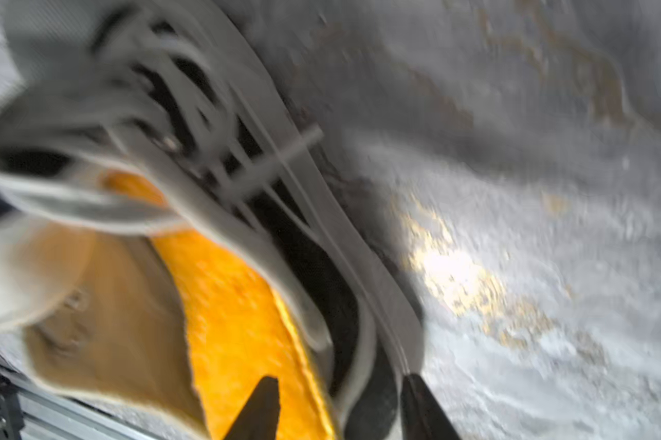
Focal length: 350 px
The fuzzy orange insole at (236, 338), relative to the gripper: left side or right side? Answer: Left.
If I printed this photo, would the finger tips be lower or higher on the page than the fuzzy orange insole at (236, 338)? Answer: The finger tips are lower in the photo.
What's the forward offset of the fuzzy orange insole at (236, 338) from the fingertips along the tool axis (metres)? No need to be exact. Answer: The fuzzy orange insole at (236, 338) is 0.03 m ahead.
